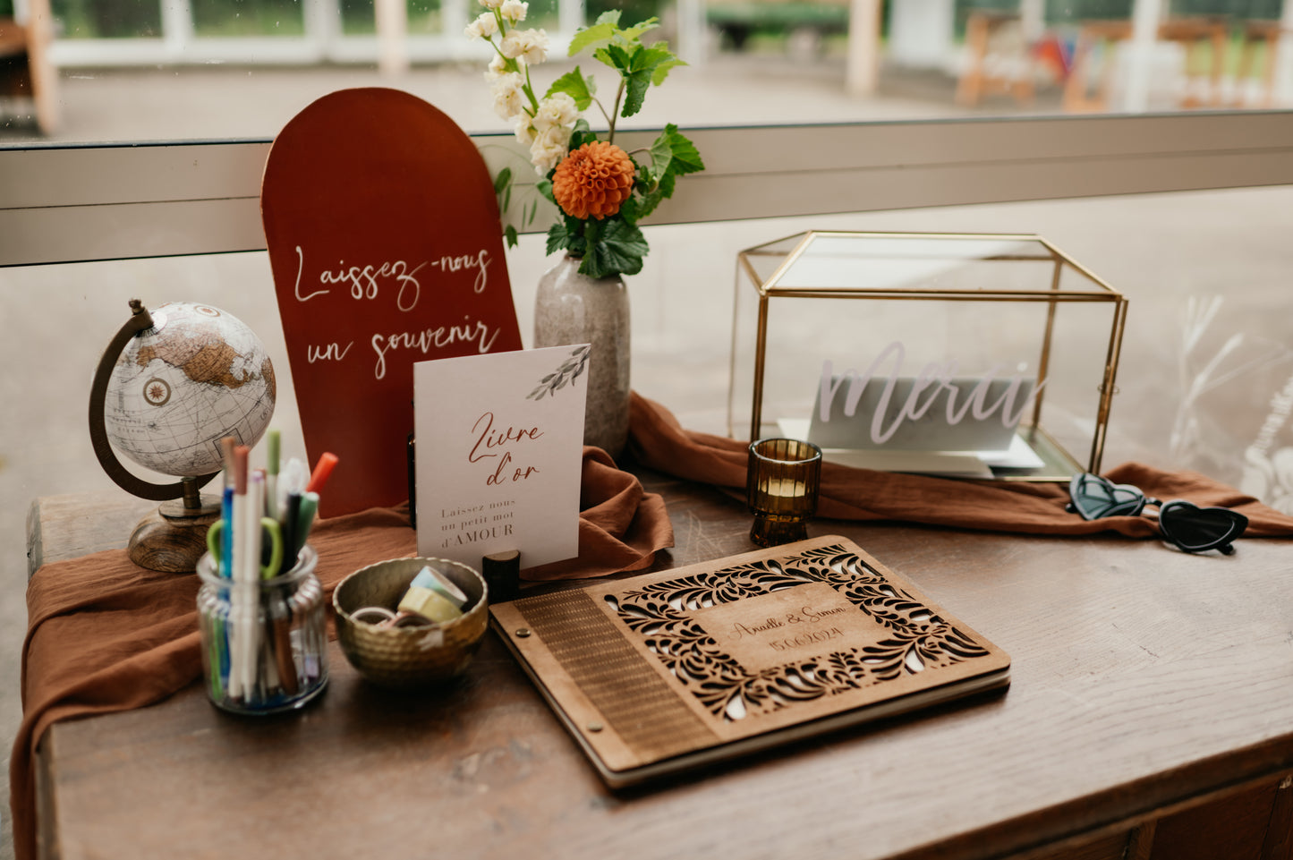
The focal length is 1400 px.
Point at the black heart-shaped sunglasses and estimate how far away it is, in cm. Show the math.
Pixel: (1170, 514)
Edges: (1068, 488), (1237, 537)
Span in the image = √((1237 − 1068)² + (537 − 488)²) = 176 px
True span ≈ 12.0 cm
Depth = focal length × true span / span in the image = 1400 × 12.0 / 176 = 95.5 cm
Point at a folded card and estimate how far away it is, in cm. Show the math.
Pixel: (499, 453)
Edges: (476, 566), (514, 352)
Span in the image = √((514 − 476)² + (566 − 352)²) = 217 px
True span ≈ 12.9 cm
Depth = focal length × true span / span in the image = 1400 × 12.9 / 217 = 83.2 cm
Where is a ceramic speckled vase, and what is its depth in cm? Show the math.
Pixel: (599, 328)
Edges: (565, 256), (622, 450)
Span in the image = √((622 − 565)² + (450 − 256)²) = 202 px
True span ≈ 14.1 cm
Depth = focal length × true span / span in the image = 1400 × 14.1 / 202 = 97.7 cm
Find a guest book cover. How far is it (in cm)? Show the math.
Pixel: (738, 656)
Edges: (529, 671), (1002, 652)
Span in the image = √((1002 − 529)² + (671 − 652)²) = 473 px
True span ≈ 26.5 cm
Depth = focal length × true span / span in the image = 1400 × 26.5 / 473 = 78.4 cm
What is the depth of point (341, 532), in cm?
89.7
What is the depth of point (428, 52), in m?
1.046
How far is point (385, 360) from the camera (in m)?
0.925
